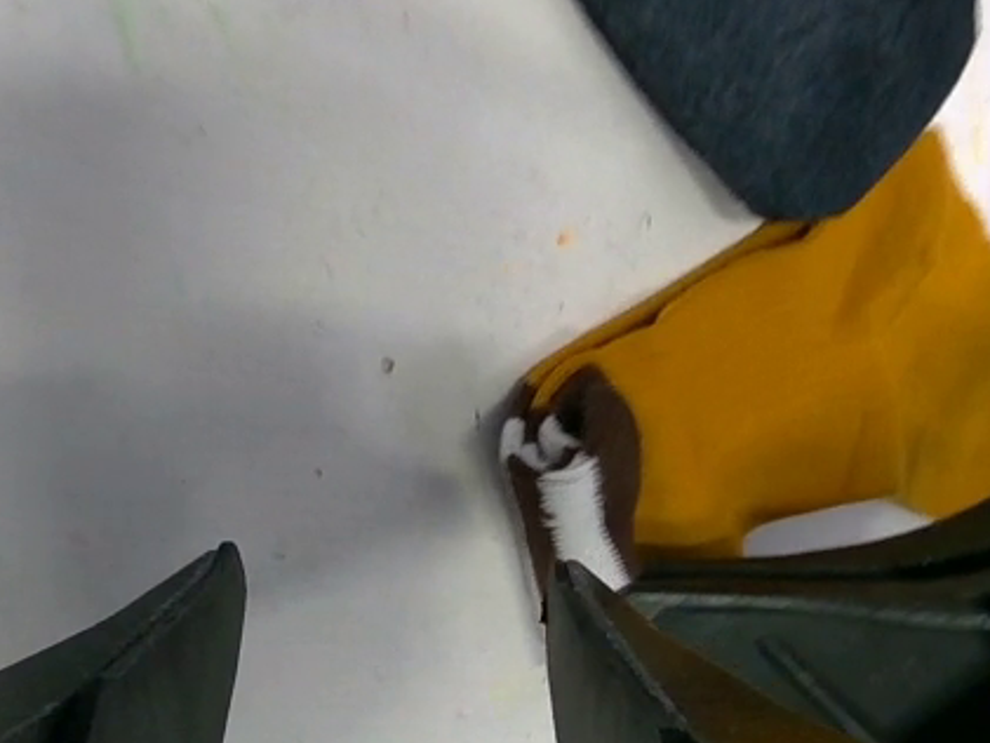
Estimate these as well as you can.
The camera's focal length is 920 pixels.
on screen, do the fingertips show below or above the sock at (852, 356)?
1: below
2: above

1: below

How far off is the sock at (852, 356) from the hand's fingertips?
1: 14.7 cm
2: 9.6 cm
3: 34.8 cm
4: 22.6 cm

1: 14.7 cm

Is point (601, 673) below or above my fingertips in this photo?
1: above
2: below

2: below

